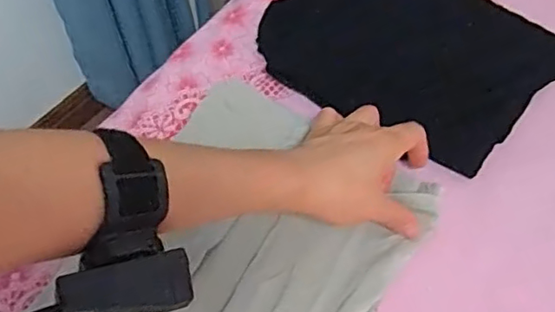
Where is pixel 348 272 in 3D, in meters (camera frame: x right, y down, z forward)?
(0.055, 0.090, 0.446)

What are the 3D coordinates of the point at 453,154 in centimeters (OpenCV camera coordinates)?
(15.8, -0.1, 51.0)

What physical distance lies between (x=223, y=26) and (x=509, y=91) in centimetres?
30.3

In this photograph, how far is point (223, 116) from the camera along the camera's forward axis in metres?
0.537

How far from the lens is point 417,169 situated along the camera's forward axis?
504mm

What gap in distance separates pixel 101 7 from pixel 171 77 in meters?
0.592

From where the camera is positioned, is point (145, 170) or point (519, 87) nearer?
point (145, 170)

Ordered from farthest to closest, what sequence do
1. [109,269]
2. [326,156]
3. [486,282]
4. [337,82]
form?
[337,82] > [486,282] > [326,156] > [109,269]

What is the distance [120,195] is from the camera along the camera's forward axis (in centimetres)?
30.9

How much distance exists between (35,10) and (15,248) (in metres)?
0.712

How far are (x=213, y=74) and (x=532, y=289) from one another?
354 mm

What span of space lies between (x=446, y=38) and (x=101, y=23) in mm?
772

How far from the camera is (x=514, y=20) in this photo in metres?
0.547

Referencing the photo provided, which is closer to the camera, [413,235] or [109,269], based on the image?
[109,269]

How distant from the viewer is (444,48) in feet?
1.779

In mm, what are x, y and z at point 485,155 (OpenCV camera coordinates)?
(185, 0, 508)

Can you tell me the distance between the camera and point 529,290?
45.0cm

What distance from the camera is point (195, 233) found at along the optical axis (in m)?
0.470

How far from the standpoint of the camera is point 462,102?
0.524m

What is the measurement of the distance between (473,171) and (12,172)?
1.235 ft

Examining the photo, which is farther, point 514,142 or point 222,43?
point 222,43

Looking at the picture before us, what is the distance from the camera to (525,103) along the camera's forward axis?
0.520 metres

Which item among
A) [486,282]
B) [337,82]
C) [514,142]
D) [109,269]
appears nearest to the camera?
[109,269]
